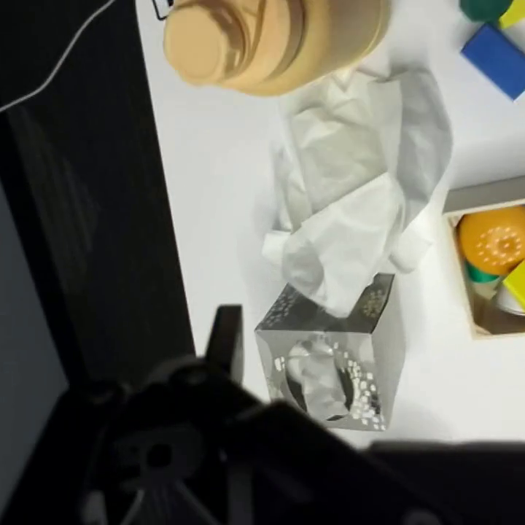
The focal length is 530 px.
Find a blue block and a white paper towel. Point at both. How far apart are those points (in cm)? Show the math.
Blue block: at (504, 64), depth ≈ 43.6 cm
White paper towel: at (362, 155), depth ≈ 48.3 cm
Offset in the image plane ≈ 12.6 cm
Depth offset = 48.3 − 43.6 = 4.7 cm
Total distance = √(offset in the image plane² + depth offset²) = √(12.6² + 4.7²) = 13.4 cm
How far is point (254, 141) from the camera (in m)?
0.562
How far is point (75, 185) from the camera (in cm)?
163.6
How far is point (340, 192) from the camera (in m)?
0.479
